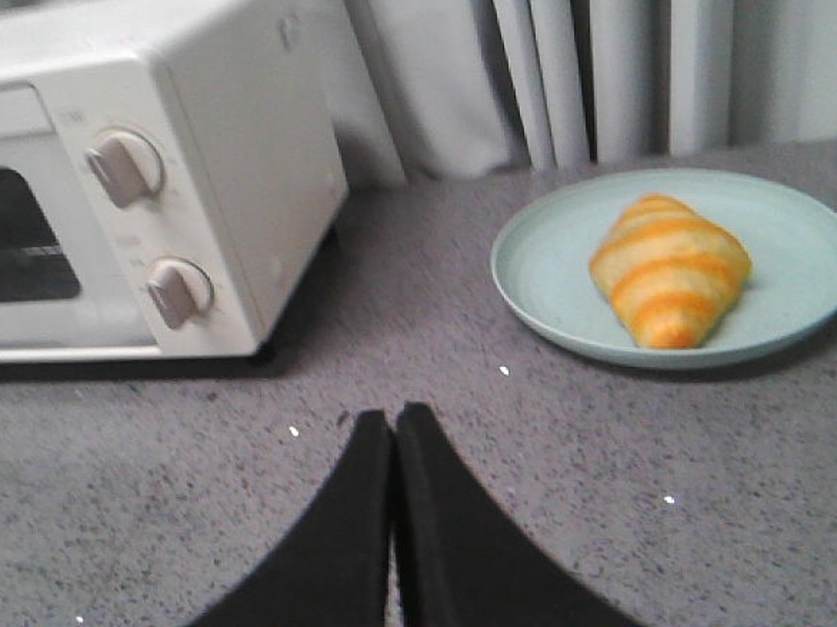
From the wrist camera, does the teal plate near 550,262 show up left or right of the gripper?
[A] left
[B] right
[B] right

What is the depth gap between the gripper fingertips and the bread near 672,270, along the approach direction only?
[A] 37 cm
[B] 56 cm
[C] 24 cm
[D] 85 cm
[C] 24 cm

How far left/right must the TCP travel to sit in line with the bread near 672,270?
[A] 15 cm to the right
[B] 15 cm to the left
[A] 15 cm to the right

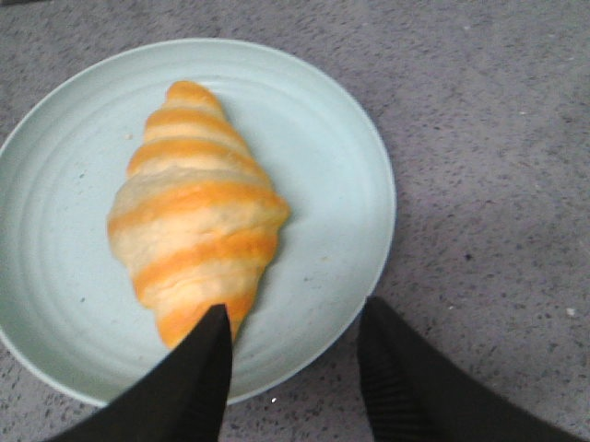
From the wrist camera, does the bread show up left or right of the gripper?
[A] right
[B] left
[B] left

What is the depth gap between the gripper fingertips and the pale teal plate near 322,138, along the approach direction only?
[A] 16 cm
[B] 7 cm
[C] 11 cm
[A] 16 cm

